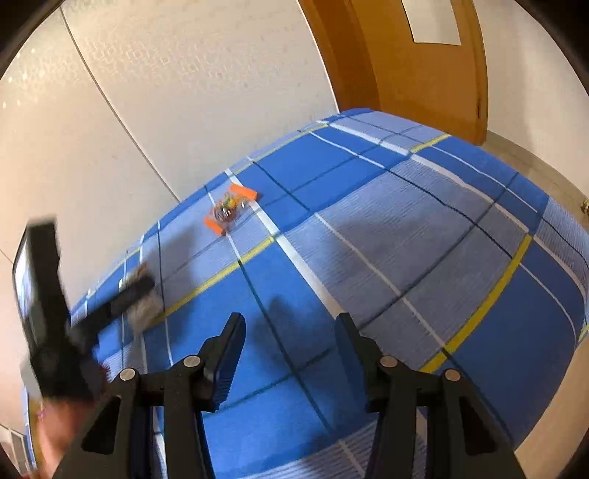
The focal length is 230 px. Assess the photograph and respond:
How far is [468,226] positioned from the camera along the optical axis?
13.5 centimetres

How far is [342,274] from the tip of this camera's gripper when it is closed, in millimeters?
50

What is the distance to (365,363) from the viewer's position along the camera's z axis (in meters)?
0.074

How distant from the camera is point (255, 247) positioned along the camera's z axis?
0.202 meters

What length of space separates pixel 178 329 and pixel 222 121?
0.317m

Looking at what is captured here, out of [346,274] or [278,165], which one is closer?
[346,274]

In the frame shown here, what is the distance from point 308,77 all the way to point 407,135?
22.7 cm

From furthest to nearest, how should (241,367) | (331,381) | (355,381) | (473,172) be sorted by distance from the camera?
(473,172)
(241,367)
(331,381)
(355,381)

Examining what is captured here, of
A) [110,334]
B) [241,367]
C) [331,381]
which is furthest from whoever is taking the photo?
[110,334]

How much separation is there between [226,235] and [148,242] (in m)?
0.154

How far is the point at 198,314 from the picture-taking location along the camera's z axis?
0.179m

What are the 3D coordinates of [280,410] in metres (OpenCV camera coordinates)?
(-0.006, 0.091, 0.113)

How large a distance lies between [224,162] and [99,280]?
0.314 metres

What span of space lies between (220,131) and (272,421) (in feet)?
1.266

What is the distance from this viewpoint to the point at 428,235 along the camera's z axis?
5.76 inches

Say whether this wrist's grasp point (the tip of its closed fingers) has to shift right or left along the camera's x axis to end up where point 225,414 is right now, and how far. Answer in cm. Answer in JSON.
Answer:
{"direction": "left", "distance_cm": 4.4}

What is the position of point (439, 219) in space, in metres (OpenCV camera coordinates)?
(0.119, -0.030, 0.150)

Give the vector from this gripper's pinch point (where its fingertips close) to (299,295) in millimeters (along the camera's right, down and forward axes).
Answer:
(6, -10, 28)

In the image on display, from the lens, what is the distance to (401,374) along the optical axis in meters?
0.066

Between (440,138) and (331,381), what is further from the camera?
(440,138)

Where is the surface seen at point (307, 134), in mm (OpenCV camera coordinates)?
(27, -186, 305)

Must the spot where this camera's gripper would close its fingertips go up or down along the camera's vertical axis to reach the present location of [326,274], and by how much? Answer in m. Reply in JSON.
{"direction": "up", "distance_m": 0.024}

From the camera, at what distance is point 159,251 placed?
10.23 inches

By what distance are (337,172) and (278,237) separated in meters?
0.100

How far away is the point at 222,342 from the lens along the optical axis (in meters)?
0.088

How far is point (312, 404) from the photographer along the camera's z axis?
0.110m

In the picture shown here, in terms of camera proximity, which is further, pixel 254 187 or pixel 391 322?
pixel 254 187
